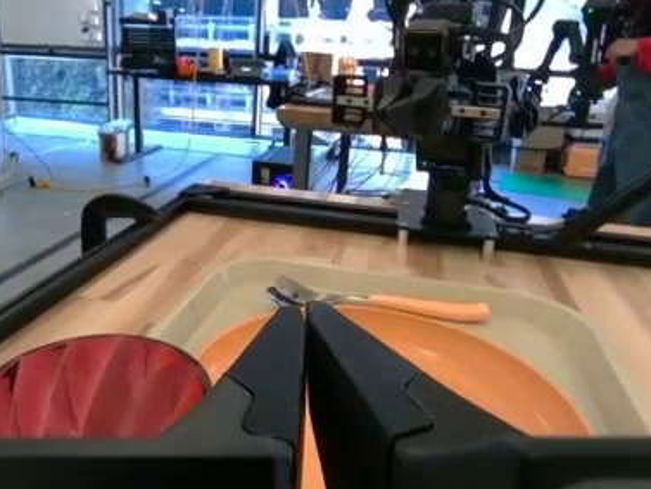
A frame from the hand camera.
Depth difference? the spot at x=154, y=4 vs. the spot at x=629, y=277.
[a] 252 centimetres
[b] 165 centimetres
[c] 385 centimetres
c

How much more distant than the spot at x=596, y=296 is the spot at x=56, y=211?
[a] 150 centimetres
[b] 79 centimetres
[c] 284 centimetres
c

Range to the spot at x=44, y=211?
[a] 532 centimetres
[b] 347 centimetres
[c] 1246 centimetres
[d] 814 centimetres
b

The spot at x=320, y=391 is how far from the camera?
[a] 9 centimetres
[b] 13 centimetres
a

